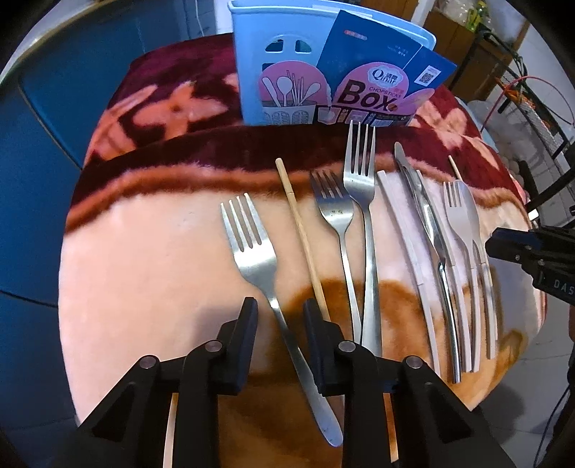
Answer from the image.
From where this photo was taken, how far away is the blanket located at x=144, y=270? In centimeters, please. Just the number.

12.5

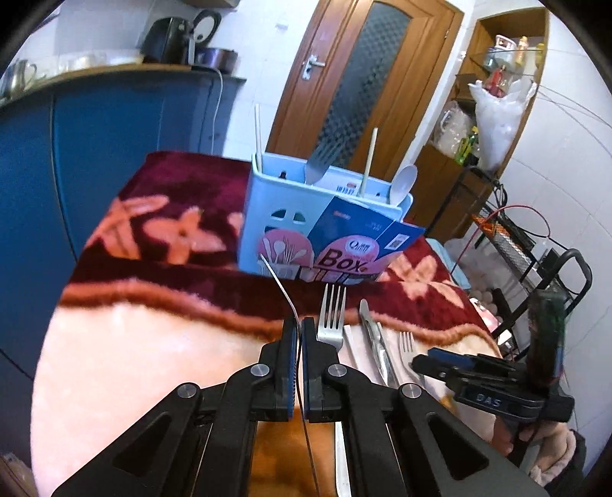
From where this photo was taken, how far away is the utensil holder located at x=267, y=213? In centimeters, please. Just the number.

19.7

